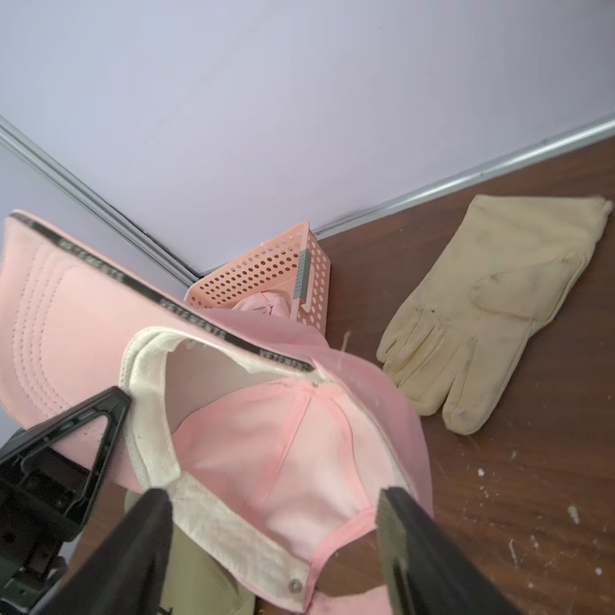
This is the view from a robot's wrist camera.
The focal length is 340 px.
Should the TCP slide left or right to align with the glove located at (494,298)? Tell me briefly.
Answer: Right, that's it.
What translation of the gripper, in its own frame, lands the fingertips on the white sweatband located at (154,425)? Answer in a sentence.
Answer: You'd move 2.6 inches left, 2.8 inches down and 4.0 inches forward.
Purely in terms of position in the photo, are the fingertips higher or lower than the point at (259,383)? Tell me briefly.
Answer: In the photo, the fingertips appear lower than the point at (259,383).
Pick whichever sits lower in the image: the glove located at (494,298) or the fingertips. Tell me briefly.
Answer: In the image, the fingertips appear lower than the glove located at (494,298).
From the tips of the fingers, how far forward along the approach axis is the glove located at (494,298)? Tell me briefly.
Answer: 9.4 inches.
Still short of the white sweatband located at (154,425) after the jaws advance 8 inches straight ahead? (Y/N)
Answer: N
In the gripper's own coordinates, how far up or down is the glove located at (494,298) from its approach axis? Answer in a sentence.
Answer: The up/down offset of the glove located at (494,298) from the tool axis, in the end effector's frame, is 2.0 inches down.
